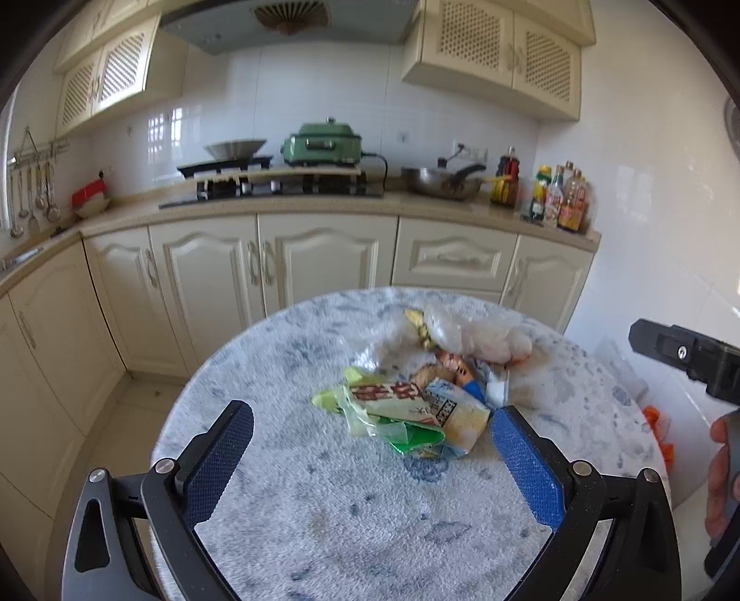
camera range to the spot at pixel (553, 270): 943 mm
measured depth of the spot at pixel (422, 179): 954 mm
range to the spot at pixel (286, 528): 167 mm
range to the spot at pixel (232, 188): 873 mm
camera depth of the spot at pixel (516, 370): 343 mm
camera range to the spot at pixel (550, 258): 914 mm
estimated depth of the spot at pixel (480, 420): 235 mm
